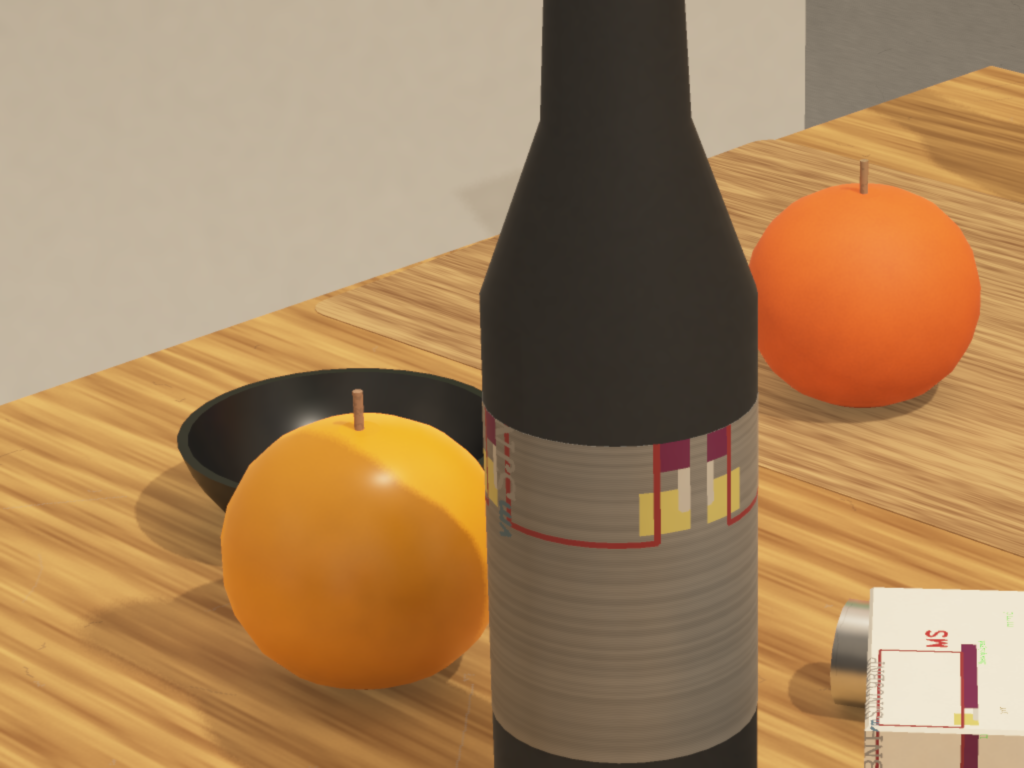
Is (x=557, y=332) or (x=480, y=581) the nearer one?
(x=557, y=332)

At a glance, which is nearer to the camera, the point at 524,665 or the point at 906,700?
the point at 906,700

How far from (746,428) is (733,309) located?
29 mm

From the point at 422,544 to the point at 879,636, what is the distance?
0.472ft

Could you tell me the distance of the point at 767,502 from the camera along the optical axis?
0.958m

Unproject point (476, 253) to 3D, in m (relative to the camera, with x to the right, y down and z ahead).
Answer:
(-0.012, -0.045, 1.153)

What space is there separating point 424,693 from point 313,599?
49 millimetres

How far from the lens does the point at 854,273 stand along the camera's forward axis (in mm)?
981

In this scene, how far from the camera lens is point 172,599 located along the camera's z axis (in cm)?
90.9

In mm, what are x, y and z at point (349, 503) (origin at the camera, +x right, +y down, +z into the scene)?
(-40, 29, 822)

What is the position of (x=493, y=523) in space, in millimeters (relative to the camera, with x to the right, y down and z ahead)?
(-4, 30, 736)

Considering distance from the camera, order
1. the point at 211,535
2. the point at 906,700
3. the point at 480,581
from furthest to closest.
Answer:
the point at 211,535 → the point at 480,581 → the point at 906,700

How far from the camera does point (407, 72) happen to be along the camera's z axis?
4076mm

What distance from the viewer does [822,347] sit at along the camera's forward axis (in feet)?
3.240

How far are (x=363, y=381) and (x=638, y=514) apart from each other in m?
0.279

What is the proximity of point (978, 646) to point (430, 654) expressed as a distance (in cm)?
16.9

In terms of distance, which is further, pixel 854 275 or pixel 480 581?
pixel 854 275

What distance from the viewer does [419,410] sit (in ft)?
3.203

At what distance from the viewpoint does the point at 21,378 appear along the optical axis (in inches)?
125.74

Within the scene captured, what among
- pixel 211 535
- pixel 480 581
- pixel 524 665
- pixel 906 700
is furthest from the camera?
pixel 211 535

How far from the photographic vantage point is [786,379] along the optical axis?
1008mm

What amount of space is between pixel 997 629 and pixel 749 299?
8.8cm

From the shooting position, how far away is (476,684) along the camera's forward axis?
2.818 feet
